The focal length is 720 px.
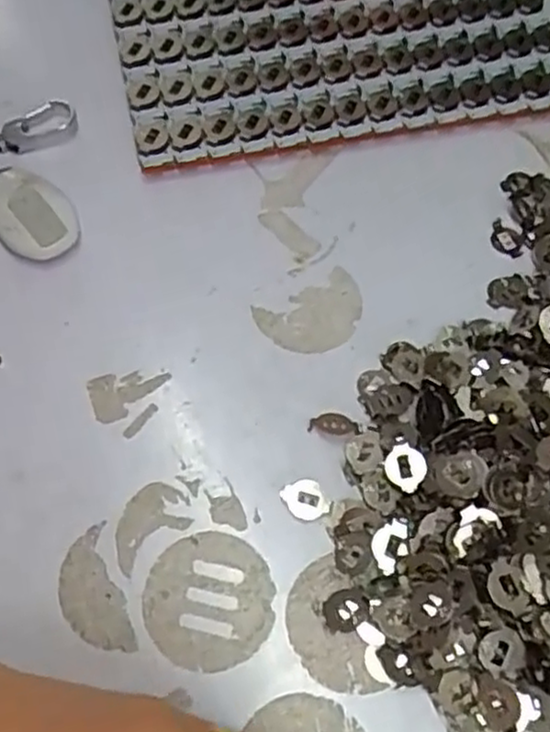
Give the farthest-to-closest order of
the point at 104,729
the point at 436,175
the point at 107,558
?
the point at 436,175
the point at 107,558
the point at 104,729

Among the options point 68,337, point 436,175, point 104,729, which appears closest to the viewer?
point 104,729

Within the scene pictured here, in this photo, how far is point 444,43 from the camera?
0.410 meters

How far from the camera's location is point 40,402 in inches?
13.07

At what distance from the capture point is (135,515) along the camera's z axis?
31.4cm

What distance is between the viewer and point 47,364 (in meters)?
0.339

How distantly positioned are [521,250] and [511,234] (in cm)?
1.0

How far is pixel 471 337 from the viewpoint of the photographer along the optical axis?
0.349 meters

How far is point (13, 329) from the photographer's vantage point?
344 mm

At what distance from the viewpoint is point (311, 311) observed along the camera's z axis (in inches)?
14.06

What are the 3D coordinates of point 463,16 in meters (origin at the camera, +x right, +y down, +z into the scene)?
(0.108, -0.200, 0.416)

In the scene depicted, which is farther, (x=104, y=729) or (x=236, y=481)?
(x=236, y=481)

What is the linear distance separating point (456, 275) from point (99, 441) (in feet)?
0.632

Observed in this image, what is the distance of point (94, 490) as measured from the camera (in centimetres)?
31.7

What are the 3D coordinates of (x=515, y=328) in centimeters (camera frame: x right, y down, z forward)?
(11.5, -1.8, 35.0)

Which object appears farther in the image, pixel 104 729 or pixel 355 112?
pixel 355 112

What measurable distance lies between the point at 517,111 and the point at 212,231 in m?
0.183

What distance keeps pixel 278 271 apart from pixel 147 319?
2.73 inches

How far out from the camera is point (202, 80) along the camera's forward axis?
1.281ft

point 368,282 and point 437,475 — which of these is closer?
point 437,475

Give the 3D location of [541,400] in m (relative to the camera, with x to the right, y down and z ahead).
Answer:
(0.113, 0.015, 0.312)

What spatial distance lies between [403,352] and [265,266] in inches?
3.16

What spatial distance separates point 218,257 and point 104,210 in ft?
0.219
